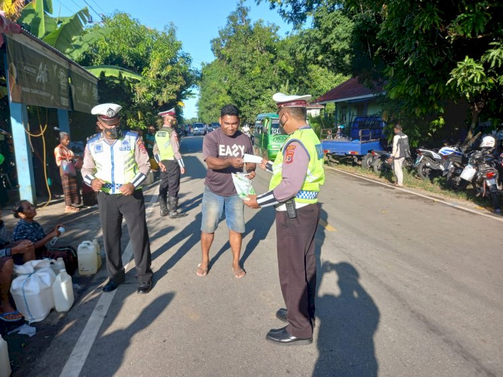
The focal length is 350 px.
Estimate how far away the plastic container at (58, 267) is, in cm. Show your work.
Edge pixels: (51, 259), (59, 273)
Real span ≈ 17.3 cm
Apparent span = √((59 - 51)² + (273 - 259)²) = 16 px
Depth = focal length × real span / apparent span = 350 × 17.3 / 16 = 378.4 cm
